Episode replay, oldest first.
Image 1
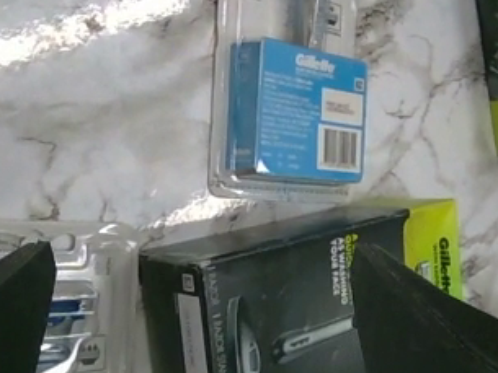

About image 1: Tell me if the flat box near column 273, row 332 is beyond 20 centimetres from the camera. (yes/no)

yes

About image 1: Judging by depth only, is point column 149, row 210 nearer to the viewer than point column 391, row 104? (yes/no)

yes

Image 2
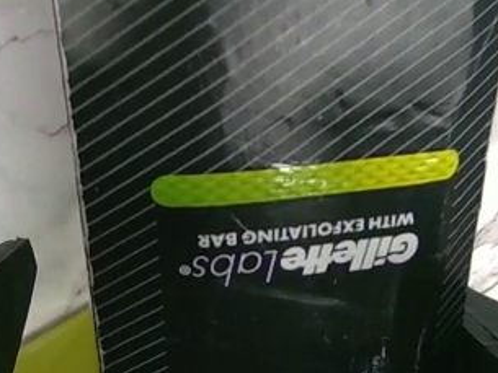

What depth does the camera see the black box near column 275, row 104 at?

That's 7 centimetres.

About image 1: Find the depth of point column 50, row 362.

Somewhere near 27 centimetres.

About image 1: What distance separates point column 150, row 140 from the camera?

Depth: 31 centimetres.

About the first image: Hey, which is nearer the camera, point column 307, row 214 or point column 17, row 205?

Closer: point column 17, row 205

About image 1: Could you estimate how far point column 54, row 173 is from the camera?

28 centimetres.

